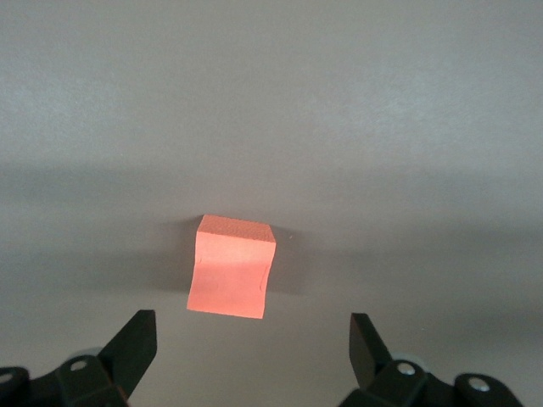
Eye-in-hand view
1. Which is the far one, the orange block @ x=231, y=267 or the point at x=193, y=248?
The point at x=193, y=248.
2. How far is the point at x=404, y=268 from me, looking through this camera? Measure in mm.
314 millimetres.
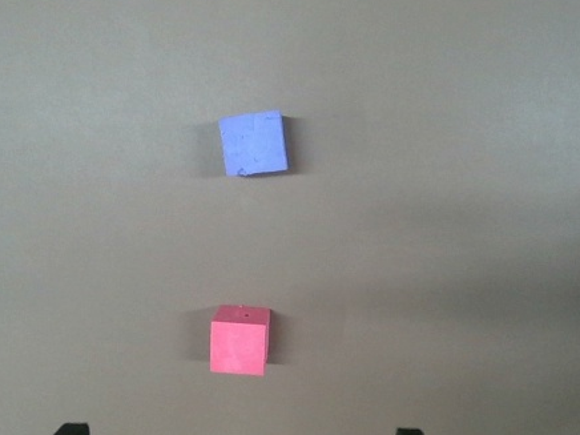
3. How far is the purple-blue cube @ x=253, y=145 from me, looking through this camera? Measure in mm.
523 millimetres.
